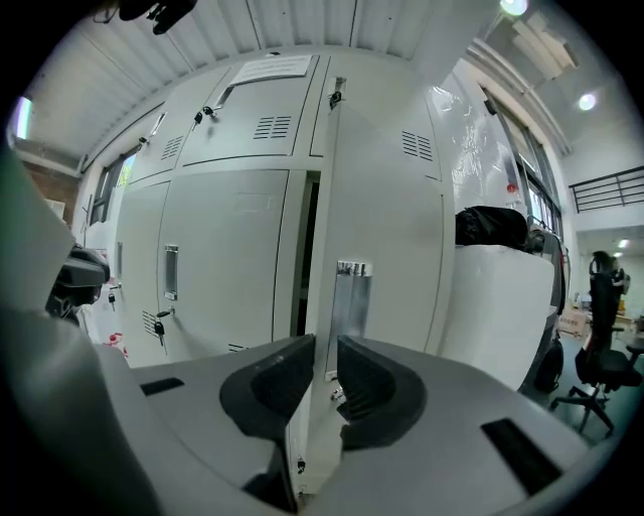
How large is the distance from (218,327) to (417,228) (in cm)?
40.1

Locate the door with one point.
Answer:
(392, 233)

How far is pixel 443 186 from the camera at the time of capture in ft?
0.815

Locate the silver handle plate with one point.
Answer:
(352, 293)

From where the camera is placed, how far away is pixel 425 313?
245 millimetres

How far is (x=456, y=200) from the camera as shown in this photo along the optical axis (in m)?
0.254

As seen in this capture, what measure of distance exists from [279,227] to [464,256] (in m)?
0.378

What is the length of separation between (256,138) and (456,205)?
0.439 metres

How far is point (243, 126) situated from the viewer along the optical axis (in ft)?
0.792

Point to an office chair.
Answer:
(604, 354)

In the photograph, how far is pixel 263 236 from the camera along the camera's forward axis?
239 mm

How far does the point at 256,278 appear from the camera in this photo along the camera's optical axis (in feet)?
0.781

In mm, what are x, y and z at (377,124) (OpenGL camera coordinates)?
(111, 277, -245)

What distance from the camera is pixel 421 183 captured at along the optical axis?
245 mm

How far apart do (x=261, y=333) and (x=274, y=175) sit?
27.5 cm

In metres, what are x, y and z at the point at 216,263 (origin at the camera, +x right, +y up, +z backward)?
(-0.189, -0.009, -0.236)

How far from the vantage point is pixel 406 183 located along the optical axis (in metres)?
0.241
